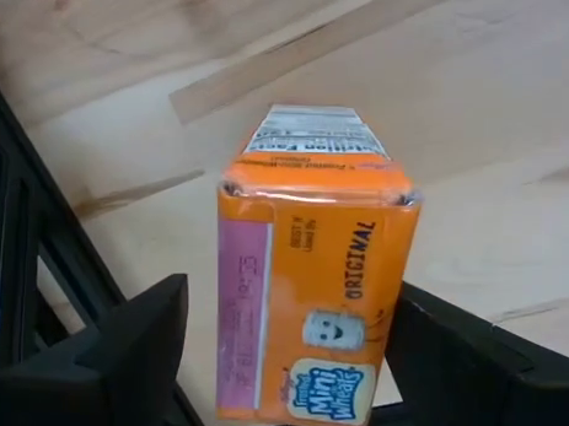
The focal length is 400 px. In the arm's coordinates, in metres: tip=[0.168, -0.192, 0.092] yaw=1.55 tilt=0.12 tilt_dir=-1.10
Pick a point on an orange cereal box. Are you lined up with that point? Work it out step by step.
Orange cereal box: at (315, 282)
Where the gripper would land: (286, 293)
Offset right in the image ~ 0.006 m
Offset up in the image ~ 0.014 m
Image right, in the arm's axes = (cos(yaw), sin(yaw)) = (cos(1.55), sin(1.55)) = (0.021, 1.000)
Image up, in the arm's axes = (-sin(yaw), cos(yaw)) = (-1.000, 0.021)
Move = offset right * image right + offset up * image up = 0.006 * (0.021, 1.000) + 0.014 * (-1.000, 0.021) = (-0.014, 0.006) m
Goal = tip + move = (0.168, -0.192) + (-0.014, 0.006) = (0.154, -0.186) m
Length of the move = sqrt((-0.014)**2 + 0.006**2) = 0.015 m
Lined up (within 0.02 m)? 0.015 < 0.02, so yes
